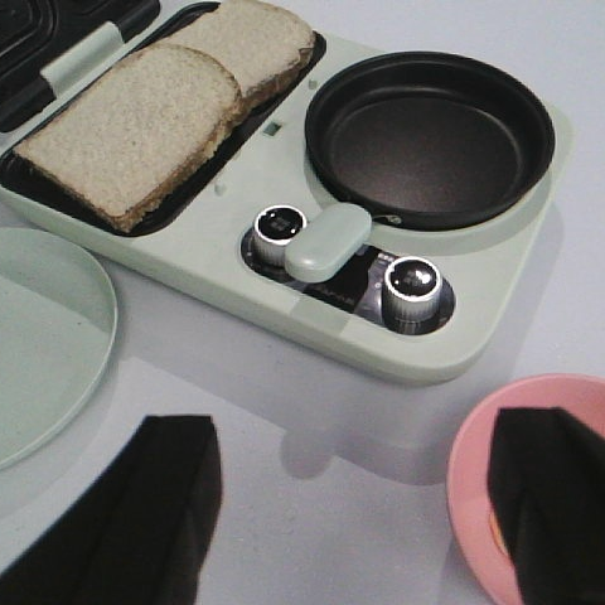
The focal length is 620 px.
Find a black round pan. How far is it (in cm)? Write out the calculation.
Position in the image: (432, 139)
Opposite edges: (306, 141), (553, 141)
Size in the image = 553 − 306 = 247 px
True size ≈ 16.0 cm
Distance = focal length × true size / size in the image = 620 × 16.0 / 247 = 40.2 cm
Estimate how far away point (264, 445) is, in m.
0.363
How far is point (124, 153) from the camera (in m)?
0.398
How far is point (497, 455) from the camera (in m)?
0.106
